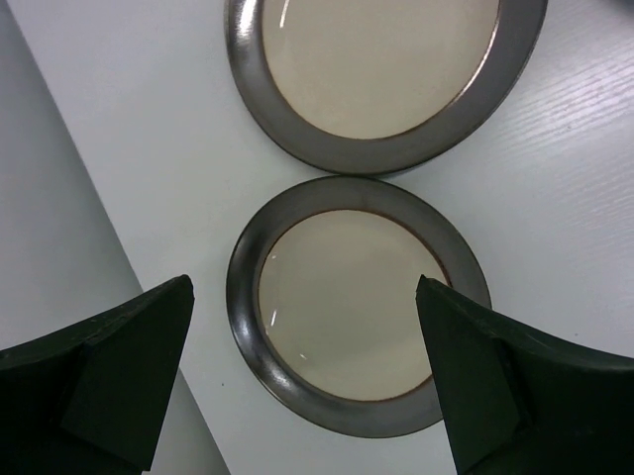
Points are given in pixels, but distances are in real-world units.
The distance of the spot at (417, 43) from the spot at (62, 443) is about 30.0 cm.
The spot at (349, 42) sits 29.8 cm from the camera.
The spot at (62, 443) has a depth from the camera of 7.5 cm.
In camera coordinates, the spot at (109, 358) has a depth of 9.1 cm.
The camera is separated from the spot at (480, 111) by 25.3 cm.
Comparing how far the spot at (475, 281) and the spot at (201, 408) are from the camera, the farther is the spot at (201, 408).
The distance from the camera to the spot at (417, 43) is 28.1 cm.
Going straight from the spot at (349, 42) to the spot at (480, 111) covers 11.6 cm.
